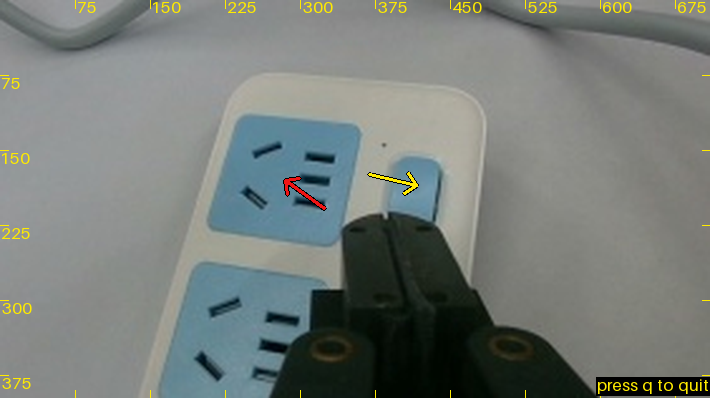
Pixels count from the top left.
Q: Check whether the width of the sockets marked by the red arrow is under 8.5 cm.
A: yep
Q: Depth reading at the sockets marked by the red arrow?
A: 14.0 cm
